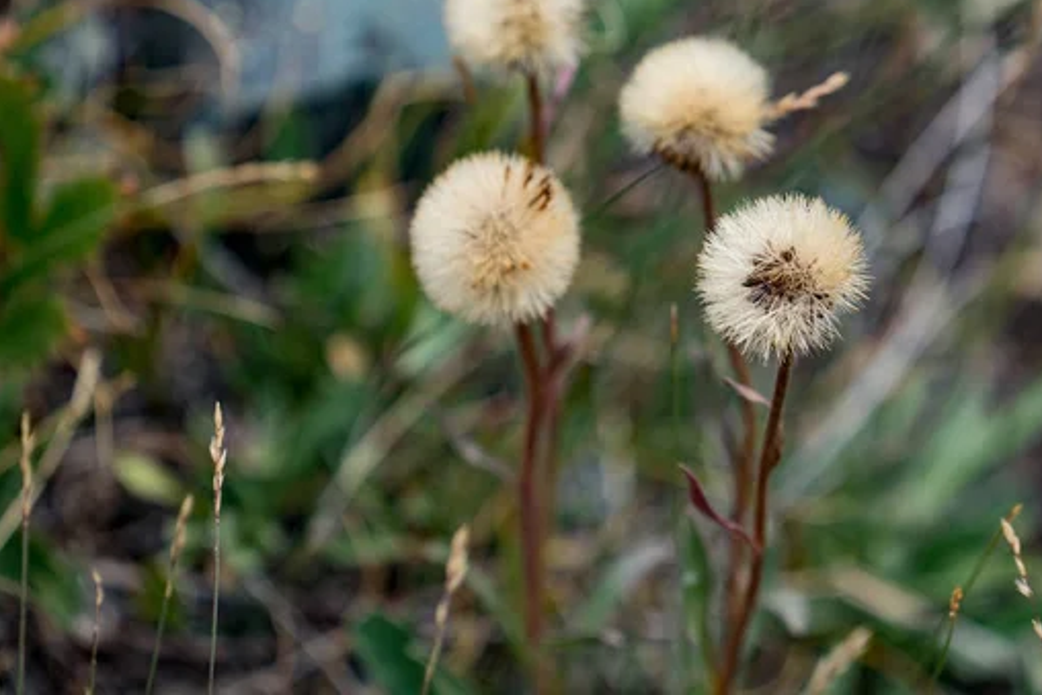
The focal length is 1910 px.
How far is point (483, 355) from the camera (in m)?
0.36
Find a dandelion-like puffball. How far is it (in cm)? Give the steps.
Pixel: (495, 238)
Edges: (478, 322), (511, 156)
Span in pixels = √((511 − 478)² + (322 − 156)²) = 169 px
Real span ≈ 2.1 cm
Depth = focal length × real span ÷ span in pixels = 1910 × 2.1 ÷ 169 = 23.7 cm
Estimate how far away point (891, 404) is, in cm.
37.7
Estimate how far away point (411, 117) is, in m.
0.38
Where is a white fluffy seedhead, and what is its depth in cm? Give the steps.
Pixel: (780, 275)
Edges: (706, 316), (856, 232)
Span in pixels = √((856 − 706)² + (316 − 232)²) = 172 px
Real span ≈ 2.0 cm
Depth = focal length × real span ÷ span in pixels = 1910 × 2.0 ÷ 172 = 22.2 cm
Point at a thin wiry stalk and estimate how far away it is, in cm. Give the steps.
Pixel: (745, 439)
Edges: (700, 173), (733, 624)
Span in pixels = √((733 − 700)² + (624 − 173)²) = 452 px
Real span ≈ 6.2 cm
Depth = focal length × real span ÷ span in pixels = 1910 × 6.2 ÷ 452 = 26.2 cm
